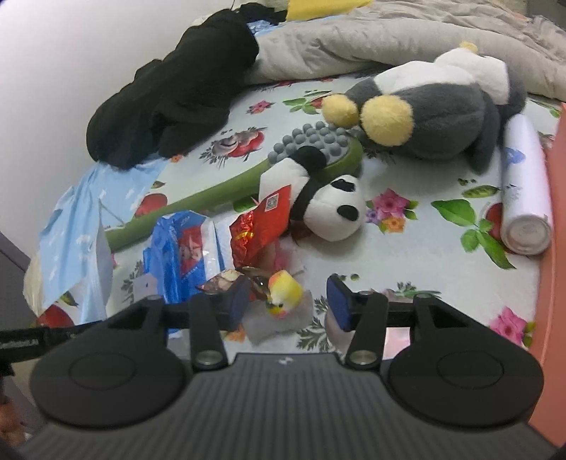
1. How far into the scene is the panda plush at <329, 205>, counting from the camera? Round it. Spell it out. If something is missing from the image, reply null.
twenty-two centimetres
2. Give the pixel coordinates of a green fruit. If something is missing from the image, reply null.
null
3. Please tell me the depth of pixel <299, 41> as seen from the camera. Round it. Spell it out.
fifty-two centimetres
